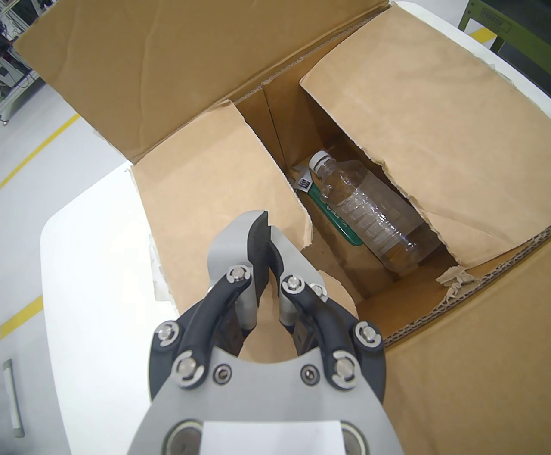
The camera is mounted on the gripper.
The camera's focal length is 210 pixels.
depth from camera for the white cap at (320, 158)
0.277 m
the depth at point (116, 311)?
0.346 m
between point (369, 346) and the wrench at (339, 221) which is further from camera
the wrench at (339, 221)
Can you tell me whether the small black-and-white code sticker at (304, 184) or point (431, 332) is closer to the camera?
point (431, 332)
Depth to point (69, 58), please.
0.139 m
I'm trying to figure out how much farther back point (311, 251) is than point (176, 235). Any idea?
0.126 m
